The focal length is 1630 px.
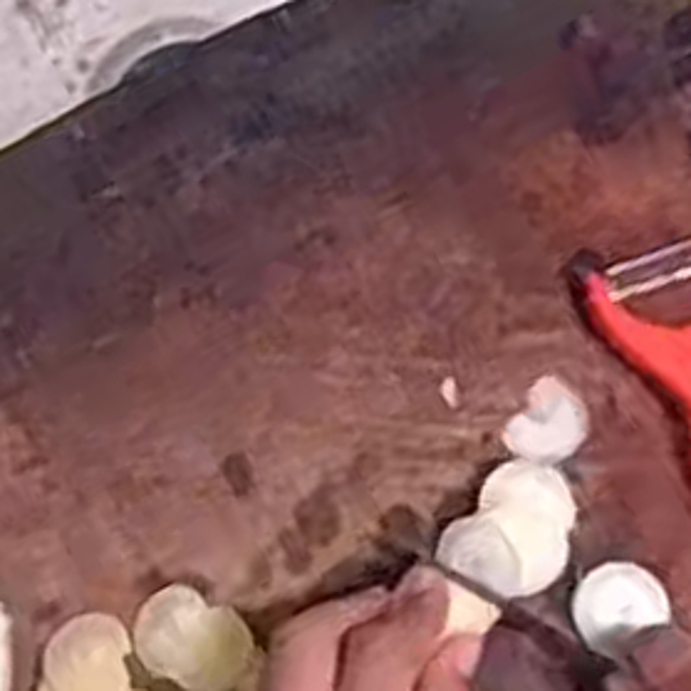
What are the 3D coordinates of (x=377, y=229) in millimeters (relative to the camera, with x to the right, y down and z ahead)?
(10, -36, 514)

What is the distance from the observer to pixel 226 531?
1.583ft

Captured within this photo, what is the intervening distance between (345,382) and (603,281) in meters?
0.084

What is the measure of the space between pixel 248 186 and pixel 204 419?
76 millimetres

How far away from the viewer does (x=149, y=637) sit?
0.466 m

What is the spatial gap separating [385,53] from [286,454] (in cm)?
13.4

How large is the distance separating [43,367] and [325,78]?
0.129m

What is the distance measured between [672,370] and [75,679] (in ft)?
0.644

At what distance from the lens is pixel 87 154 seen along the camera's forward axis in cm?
51.3

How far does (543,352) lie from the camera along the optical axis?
1.641 ft

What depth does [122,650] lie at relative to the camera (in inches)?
18.33

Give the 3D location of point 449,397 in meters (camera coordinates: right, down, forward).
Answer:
(0.031, 0.016, 0.497)

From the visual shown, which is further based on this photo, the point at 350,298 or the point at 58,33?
the point at 58,33

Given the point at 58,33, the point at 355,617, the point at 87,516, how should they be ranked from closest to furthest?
the point at 355,617 < the point at 87,516 < the point at 58,33

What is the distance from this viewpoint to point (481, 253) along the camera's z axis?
51.1 cm

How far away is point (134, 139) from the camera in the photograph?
0.514 m

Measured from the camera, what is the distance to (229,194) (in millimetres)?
514

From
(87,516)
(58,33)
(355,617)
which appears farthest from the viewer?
(58,33)

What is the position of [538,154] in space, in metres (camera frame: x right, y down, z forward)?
(0.060, -0.059, 0.518)

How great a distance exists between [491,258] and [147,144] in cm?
11.3

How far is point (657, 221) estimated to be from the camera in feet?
1.674

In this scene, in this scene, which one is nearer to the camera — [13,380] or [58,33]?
[13,380]

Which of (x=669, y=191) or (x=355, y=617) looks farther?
(x=669, y=191)
